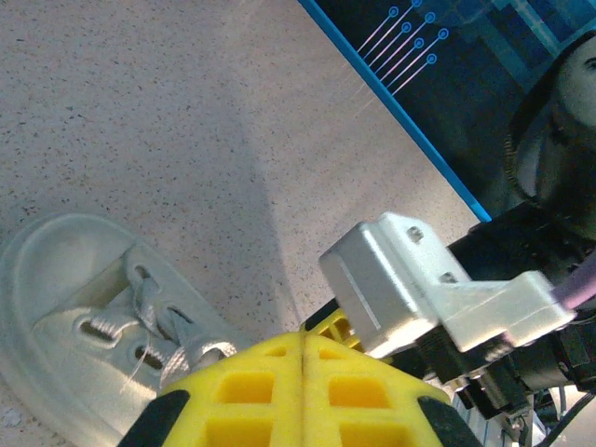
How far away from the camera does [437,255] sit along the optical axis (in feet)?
0.419

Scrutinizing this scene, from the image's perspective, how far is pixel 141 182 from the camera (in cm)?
29.5

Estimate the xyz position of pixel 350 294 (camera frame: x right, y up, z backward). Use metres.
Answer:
(0.018, -0.024, -0.122)

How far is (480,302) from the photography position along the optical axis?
103 mm

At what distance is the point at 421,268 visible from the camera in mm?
112

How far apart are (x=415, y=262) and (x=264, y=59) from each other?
1.505 ft

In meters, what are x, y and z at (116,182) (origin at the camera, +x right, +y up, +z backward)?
(-0.142, 0.032, -0.282)

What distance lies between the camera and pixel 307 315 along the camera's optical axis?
0.331 m

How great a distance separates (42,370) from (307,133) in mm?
377

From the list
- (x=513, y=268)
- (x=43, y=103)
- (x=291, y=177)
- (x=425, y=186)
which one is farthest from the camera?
(x=425, y=186)

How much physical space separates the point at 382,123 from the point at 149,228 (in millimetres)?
461

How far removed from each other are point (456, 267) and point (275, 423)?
9.9 cm

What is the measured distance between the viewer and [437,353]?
109 mm

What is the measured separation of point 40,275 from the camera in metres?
0.180

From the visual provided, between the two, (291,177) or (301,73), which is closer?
(291,177)

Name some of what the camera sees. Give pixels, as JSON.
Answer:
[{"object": "lace", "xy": [191, 352]}]

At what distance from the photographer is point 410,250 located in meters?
0.116

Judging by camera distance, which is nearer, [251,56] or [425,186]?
[251,56]
